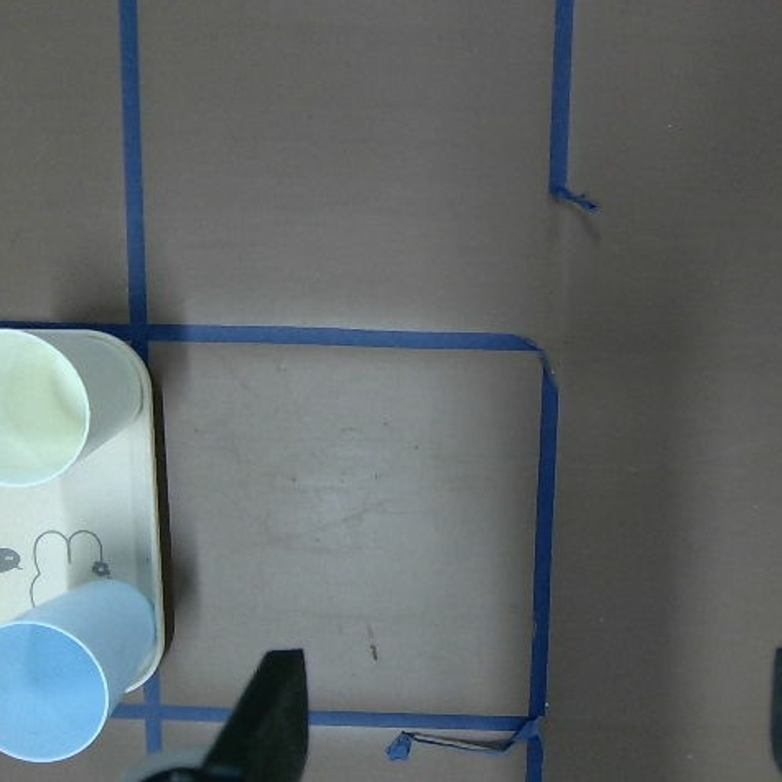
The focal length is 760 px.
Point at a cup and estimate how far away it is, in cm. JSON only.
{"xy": [46, 675], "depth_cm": 43.8}
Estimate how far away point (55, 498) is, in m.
0.460
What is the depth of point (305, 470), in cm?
45.5
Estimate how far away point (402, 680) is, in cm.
47.3
